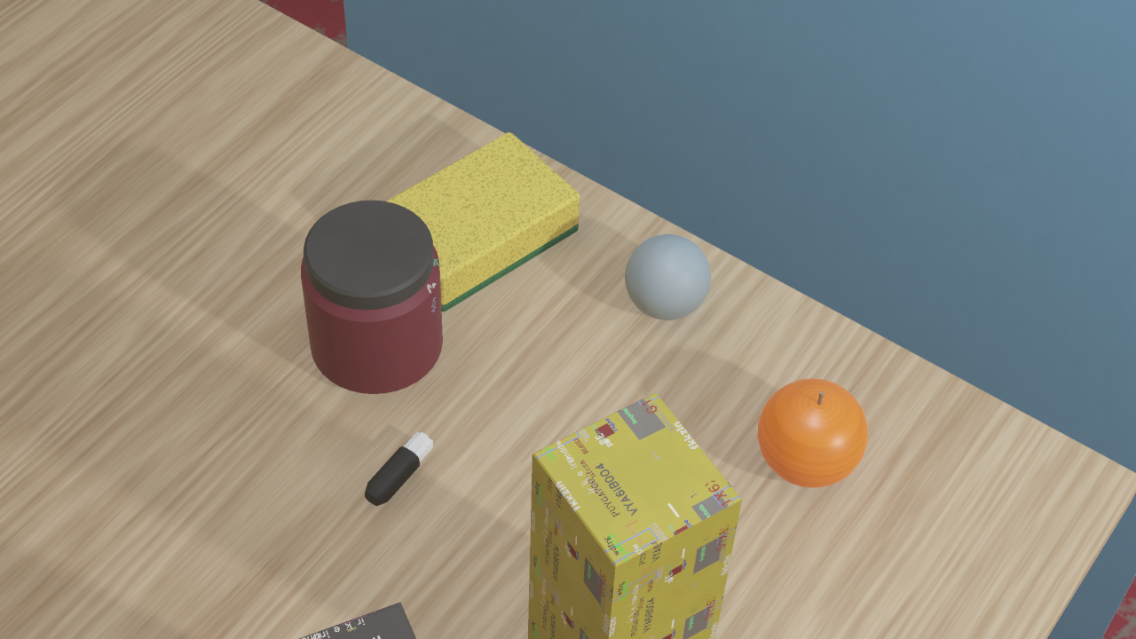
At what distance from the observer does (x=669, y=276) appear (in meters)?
1.098

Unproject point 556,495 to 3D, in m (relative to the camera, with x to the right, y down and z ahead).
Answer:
(-0.005, 0.081, 0.830)

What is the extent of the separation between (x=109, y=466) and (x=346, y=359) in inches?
5.98

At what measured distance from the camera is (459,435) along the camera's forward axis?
1.078 metres

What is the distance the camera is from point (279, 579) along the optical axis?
101.2 cm

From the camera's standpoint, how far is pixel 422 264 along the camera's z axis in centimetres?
103.5

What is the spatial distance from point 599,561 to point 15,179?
576 millimetres

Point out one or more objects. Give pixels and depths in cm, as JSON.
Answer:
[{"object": "plug", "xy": [398, 469], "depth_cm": 104.4}, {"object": "ball", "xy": [667, 277], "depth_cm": 109.8}]

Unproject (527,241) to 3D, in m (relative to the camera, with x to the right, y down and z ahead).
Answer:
(-0.026, -0.050, 1.148)

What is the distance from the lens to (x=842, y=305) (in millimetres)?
1697

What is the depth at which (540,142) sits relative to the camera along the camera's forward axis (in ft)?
5.962

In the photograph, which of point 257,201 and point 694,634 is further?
point 257,201

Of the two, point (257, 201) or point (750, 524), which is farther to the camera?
point (257, 201)

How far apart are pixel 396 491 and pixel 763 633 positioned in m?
0.226

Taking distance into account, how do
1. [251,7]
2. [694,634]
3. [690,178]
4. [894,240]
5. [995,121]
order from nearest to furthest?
[694,634]
[251,7]
[995,121]
[894,240]
[690,178]

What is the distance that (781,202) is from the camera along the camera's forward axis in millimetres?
1654

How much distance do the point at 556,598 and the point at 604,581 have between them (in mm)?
82

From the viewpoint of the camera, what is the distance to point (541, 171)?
116.7 centimetres
